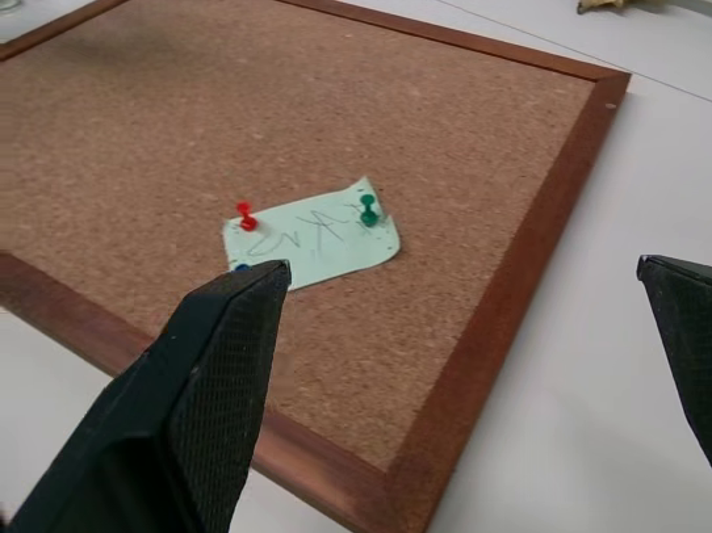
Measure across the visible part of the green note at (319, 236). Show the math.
True span ≈ 7.6 cm
Edge pixels: (229, 265), (389, 215)
Span in pixels = sqrt((389 - 229)^2 + (265 - 215)^2) = 168 px
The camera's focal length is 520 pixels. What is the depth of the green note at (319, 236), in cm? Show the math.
Distance = focal length * true span / span in pixels = 520 * 7.6 / 168 = 23.5 cm
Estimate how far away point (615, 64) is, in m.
0.349
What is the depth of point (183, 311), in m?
0.075
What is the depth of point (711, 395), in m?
0.080
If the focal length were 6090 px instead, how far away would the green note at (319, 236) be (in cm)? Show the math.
Distance = focal length * true span / span in pixels = 6090 * 7.6 / 168 = 275.5 cm
